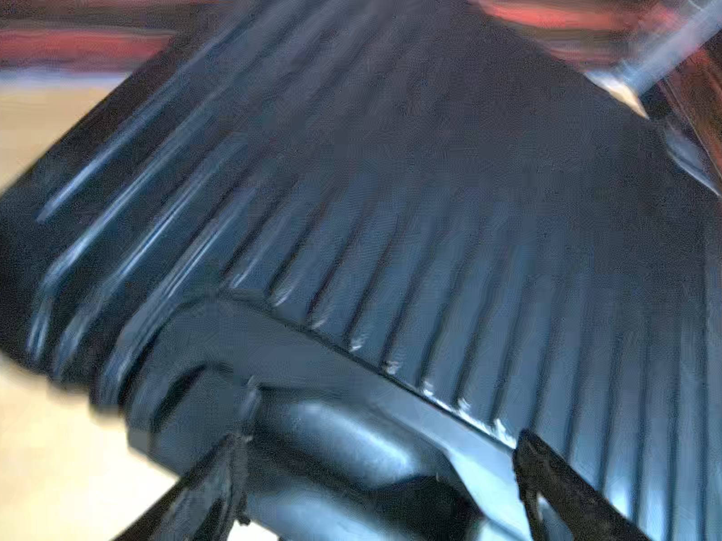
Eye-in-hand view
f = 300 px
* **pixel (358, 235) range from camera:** 0.156 meters
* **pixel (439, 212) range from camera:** 0.170 meters
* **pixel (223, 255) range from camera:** 0.140 meters
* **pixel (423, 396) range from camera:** 0.145 meters
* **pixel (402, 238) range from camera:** 0.161 meters
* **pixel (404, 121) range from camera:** 0.184 meters
